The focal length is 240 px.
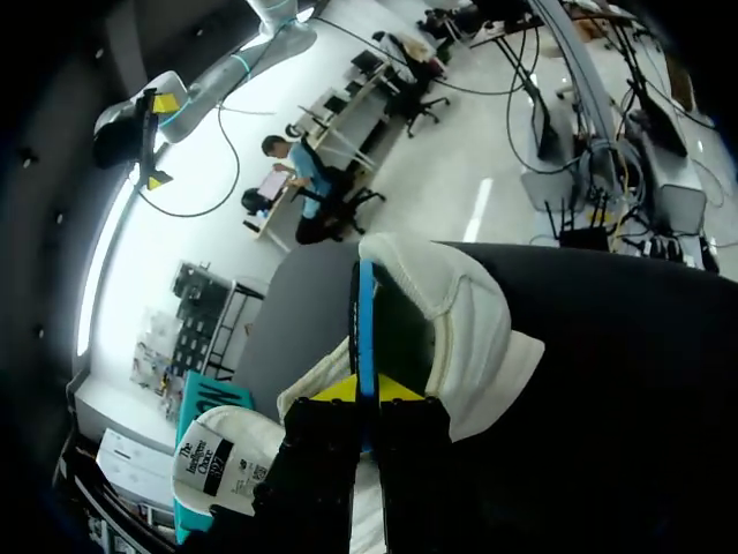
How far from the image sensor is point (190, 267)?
6.690 feet

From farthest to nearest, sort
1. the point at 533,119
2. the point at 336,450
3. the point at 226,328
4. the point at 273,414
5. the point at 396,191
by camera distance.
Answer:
the point at 226,328, the point at 396,191, the point at 533,119, the point at 273,414, the point at 336,450

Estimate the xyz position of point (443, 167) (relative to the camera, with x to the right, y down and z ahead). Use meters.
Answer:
(0.571, -0.894, 1.679)

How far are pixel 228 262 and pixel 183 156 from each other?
152.4 centimetres

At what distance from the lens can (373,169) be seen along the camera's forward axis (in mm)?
2751

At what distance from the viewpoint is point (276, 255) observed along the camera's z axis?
9.362 feet

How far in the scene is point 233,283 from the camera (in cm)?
233.6

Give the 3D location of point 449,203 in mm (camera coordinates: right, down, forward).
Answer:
(512, -512, 1453)

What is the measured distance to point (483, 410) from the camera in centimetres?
11.3

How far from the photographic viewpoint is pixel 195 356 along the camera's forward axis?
6.879ft

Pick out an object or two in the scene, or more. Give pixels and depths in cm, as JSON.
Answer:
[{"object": "thin blue strip", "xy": [366, 313], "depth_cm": 11.0}]

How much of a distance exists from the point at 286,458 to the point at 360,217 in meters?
2.399

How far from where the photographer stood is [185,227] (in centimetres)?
219.7

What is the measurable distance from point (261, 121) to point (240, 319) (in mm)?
2580

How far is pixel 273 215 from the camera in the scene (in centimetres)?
234.1

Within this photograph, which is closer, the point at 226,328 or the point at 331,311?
the point at 331,311

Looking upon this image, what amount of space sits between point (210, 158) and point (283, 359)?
3.026m

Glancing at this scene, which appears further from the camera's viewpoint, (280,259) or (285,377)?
(280,259)
